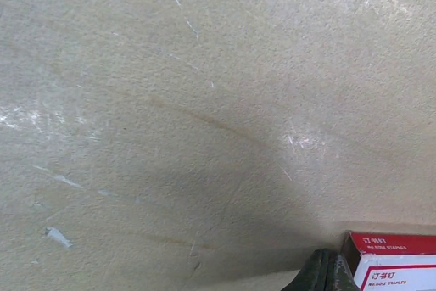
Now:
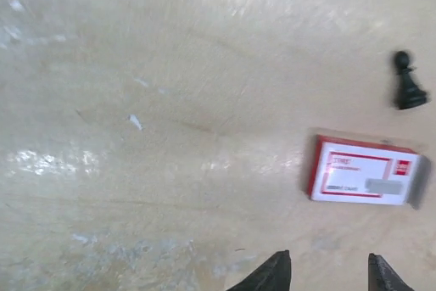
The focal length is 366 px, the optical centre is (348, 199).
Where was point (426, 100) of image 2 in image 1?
out of view
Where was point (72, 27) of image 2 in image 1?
out of view
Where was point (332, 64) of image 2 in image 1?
[381, 146]
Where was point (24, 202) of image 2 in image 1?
out of view
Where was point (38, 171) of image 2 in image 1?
out of view
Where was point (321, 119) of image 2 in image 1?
[354, 219]
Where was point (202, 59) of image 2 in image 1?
[175, 144]
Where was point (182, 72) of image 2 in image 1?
[141, 164]
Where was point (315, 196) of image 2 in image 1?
out of view
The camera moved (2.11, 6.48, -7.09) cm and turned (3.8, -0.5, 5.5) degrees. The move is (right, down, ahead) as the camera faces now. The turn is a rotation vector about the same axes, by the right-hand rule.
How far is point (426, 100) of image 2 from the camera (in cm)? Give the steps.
Same point in image 1: out of view, so can't triangulate
Depth by eye ≈ 21.9 cm
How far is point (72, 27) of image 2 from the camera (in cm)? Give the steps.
Same point in image 1: out of view, so can't triangulate
Depth by eye ≈ 15.5 cm
